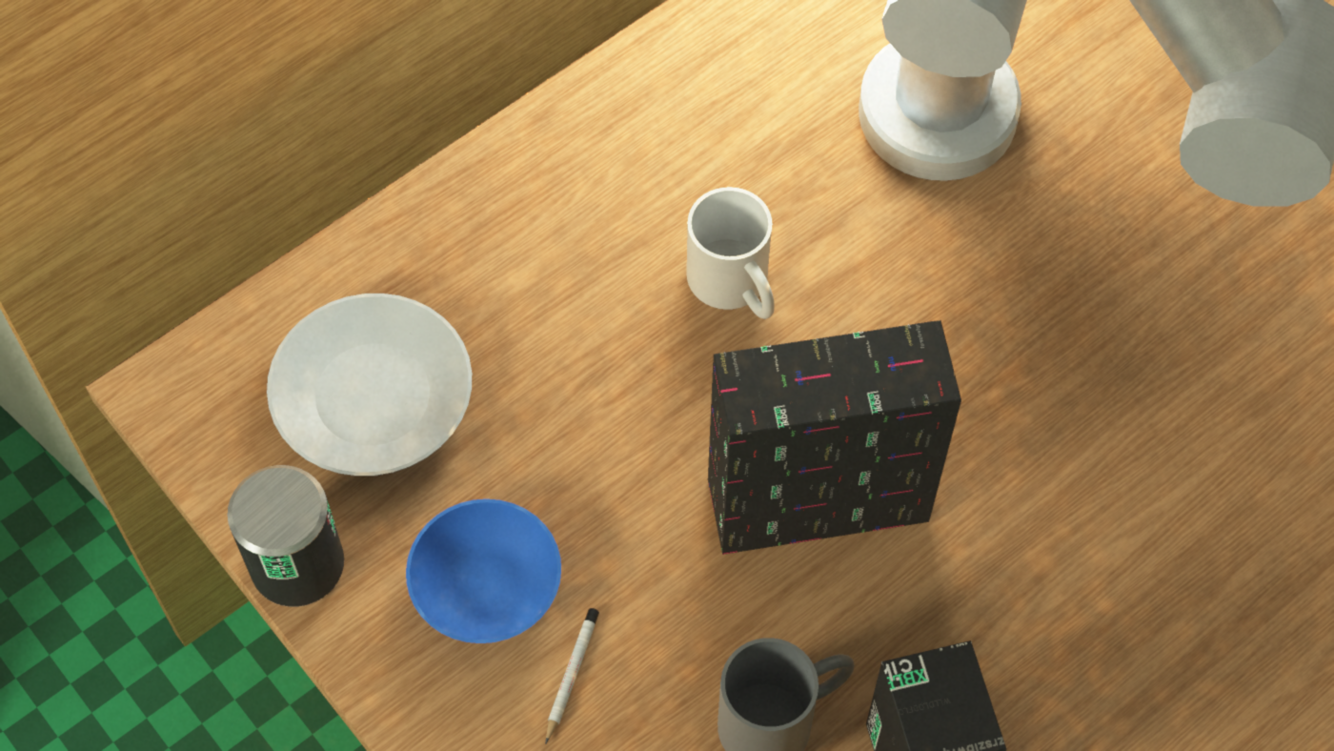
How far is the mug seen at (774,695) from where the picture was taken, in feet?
The camera is 5.6 feet from the mug seen at (774,695).
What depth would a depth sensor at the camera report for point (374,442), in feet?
Approximately 5.9 feet.
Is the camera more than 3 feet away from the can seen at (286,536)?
Yes
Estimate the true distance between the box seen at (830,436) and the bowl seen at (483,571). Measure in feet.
Straight line: 1.1 feet.
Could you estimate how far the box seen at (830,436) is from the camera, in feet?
5.3 feet from the camera.
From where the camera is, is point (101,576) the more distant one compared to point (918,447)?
Yes
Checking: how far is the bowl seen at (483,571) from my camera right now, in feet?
I'd say 5.8 feet.
